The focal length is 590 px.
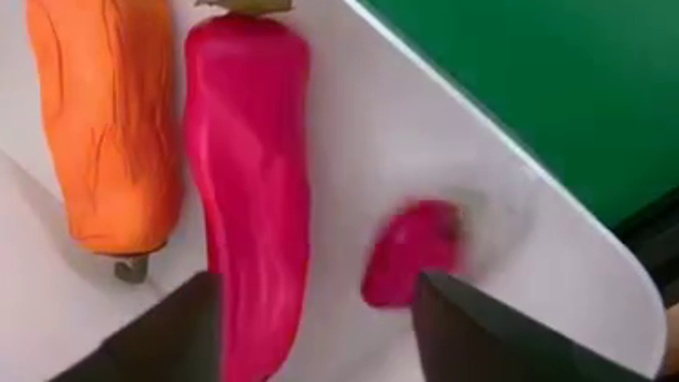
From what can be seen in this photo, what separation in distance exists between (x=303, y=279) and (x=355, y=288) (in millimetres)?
33

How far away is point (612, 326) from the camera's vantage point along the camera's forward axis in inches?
6.38

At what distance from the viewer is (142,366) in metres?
0.07

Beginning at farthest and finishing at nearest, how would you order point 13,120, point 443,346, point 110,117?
1. point 13,120
2. point 110,117
3. point 443,346

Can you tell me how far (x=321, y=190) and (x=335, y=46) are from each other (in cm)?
5.0

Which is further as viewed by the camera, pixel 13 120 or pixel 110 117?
pixel 13 120

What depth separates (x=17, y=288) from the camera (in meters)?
0.18

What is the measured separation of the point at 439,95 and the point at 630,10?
0.211 feet

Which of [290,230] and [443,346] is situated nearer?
[443,346]

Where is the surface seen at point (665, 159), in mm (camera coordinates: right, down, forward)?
(109, -11, 213)

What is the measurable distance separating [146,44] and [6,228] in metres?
0.09

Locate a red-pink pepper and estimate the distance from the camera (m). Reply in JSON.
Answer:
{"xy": [244, 155], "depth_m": 0.169}

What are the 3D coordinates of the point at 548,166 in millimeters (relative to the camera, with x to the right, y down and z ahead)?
(73, -9, 218)

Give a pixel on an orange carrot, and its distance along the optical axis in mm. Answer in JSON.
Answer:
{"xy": [108, 66], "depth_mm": 160}

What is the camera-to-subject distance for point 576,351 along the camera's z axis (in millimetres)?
73

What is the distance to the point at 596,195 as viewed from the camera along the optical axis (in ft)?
0.72

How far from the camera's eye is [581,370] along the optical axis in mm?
68

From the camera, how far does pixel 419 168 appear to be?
0.20 metres

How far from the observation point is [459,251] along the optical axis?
0.664 ft
